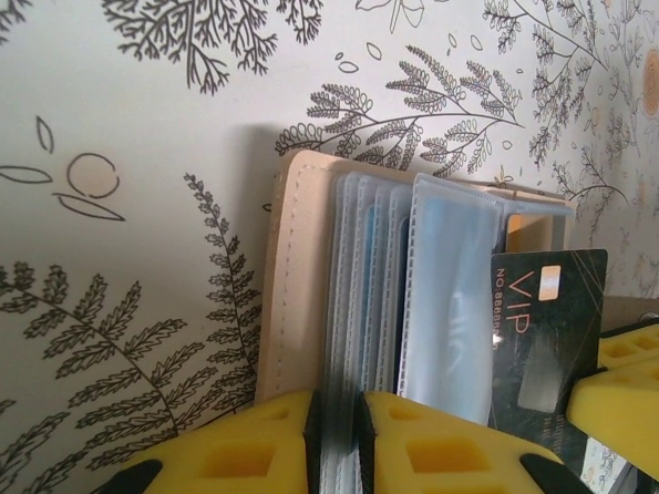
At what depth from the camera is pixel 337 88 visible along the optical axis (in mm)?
100

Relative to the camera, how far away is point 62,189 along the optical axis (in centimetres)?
6.6

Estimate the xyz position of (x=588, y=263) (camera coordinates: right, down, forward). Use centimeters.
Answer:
(8.6, 0.5, 14.1)

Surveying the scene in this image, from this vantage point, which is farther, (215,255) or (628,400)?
(628,400)

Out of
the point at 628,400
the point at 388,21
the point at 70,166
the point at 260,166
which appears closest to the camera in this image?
the point at 70,166

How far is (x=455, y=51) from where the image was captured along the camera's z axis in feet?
0.423

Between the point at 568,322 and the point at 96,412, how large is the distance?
137 millimetres

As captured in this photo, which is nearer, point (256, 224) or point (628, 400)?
point (256, 224)

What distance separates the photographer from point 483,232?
4.47 inches

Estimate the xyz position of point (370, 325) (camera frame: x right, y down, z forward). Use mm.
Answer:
(9, 17, 93)

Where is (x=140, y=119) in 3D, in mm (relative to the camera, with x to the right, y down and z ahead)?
(-32, -22, 73)

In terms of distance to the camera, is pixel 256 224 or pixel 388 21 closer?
pixel 256 224

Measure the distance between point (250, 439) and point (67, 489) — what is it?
0.032 m

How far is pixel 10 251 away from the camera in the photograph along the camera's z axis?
2.47 inches

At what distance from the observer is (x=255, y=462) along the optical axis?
2.78 inches

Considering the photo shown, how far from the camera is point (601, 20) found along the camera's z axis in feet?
0.659

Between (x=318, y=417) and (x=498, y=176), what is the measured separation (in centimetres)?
10.8

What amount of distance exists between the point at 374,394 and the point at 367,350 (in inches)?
0.40

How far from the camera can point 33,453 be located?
6.7 centimetres

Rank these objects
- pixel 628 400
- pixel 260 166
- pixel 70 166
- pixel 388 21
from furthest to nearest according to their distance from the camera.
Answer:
pixel 628 400 > pixel 388 21 > pixel 260 166 > pixel 70 166

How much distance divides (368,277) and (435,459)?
0.121ft

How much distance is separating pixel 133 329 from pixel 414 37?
0.328 ft

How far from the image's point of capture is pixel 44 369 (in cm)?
6.7
